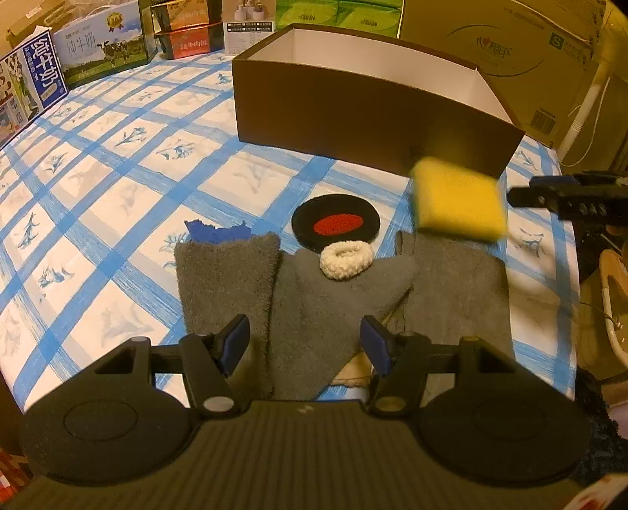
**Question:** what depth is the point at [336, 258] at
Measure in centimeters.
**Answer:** 22.3 centimeters.

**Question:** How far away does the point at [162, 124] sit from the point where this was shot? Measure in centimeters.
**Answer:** 39.5 centimeters.

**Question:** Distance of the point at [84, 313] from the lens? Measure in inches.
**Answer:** 8.6 inches.

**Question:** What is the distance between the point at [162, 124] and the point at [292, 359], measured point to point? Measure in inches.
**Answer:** 15.9 inches.

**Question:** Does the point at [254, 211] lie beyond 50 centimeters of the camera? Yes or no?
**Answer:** No.

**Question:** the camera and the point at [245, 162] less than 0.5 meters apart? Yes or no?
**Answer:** Yes.

